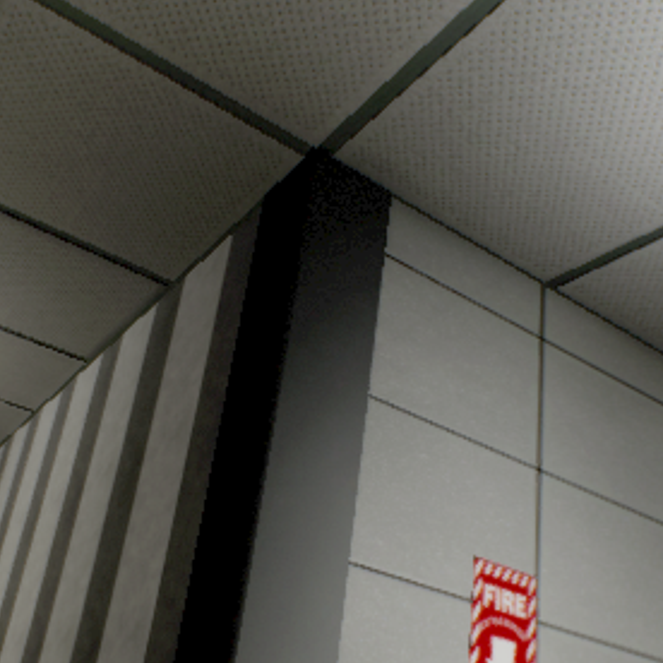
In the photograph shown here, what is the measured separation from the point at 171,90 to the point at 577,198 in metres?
1.25

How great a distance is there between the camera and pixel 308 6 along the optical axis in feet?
6.50

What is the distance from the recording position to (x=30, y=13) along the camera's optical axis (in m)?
2.06

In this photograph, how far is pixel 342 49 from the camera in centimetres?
208

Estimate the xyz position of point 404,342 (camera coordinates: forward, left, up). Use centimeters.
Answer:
(238, -21, -5)

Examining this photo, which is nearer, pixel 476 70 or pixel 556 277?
pixel 476 70

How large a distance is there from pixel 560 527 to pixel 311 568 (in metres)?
1.02

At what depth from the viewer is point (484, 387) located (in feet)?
8.29

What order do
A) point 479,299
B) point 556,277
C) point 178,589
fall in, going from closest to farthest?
1. point 178,589
2. point 479,299
3. point 556,277

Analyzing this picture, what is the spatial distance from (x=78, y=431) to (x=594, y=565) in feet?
7.83

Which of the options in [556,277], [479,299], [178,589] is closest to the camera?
[178,589]

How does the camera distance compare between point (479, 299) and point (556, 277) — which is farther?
point (556, 277)

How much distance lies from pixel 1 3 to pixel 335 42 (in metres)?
0.88

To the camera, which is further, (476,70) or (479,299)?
(479,299)

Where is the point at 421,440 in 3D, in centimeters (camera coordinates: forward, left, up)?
(228, -25, -34)

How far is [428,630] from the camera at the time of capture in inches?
80.8

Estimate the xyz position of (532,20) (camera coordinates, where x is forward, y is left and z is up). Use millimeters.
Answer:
(1971, -454, 710)

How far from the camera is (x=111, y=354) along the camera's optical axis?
11.9ft

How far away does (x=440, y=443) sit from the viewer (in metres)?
2.32

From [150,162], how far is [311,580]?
1.44 meters

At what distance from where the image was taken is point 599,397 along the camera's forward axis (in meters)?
2.88

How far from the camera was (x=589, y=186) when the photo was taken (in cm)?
243

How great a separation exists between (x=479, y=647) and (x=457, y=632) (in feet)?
0.28
